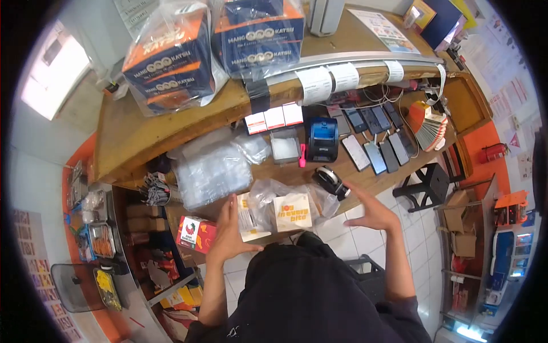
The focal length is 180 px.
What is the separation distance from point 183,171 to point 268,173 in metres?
0.387

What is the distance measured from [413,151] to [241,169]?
89.6 centimetres

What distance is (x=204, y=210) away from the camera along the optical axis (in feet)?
2.275

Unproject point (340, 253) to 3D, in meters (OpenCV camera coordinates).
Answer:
(0.550, 0.727, 1.376)

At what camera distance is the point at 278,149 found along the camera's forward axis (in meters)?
0.722

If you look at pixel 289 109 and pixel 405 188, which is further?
pixel 405 188

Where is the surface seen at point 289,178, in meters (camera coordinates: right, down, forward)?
(0.046, 0.029, 0.717)

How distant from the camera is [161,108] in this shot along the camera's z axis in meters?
0.329

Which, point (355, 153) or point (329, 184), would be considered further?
point (355, 153)

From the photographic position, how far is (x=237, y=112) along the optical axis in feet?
1.226

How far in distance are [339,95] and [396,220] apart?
2.150 feet

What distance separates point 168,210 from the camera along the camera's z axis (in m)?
0.664

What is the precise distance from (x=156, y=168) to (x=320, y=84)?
27.66 inches

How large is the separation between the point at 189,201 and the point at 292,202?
454 mm

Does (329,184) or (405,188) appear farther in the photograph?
(405,188)

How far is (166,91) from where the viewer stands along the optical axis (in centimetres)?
29.4

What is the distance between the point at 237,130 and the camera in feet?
2.391

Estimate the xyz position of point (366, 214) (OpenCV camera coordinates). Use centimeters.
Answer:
(21.6, 10.4, 38.1)

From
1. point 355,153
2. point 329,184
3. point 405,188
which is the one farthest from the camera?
point 405,188

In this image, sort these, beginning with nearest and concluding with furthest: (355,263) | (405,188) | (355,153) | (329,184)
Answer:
(329,184), (355,153), (355,263), (405,188)

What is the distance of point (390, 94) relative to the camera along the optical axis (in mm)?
869

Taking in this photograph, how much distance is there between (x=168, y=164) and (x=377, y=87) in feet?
3.828

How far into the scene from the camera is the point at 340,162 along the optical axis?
72.2 cm
